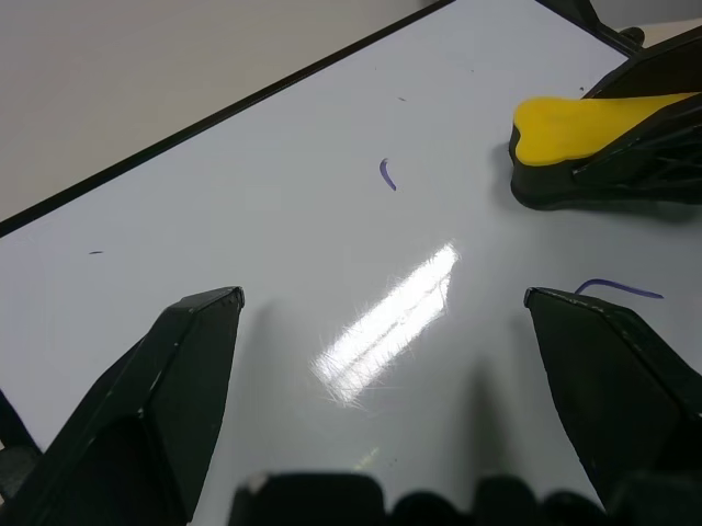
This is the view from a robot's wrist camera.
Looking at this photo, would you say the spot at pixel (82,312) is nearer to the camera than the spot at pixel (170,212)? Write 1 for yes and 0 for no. 1
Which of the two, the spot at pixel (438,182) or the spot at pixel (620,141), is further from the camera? The spot at pixel (438,182)
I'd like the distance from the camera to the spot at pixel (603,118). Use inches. Roughly 5.6 in
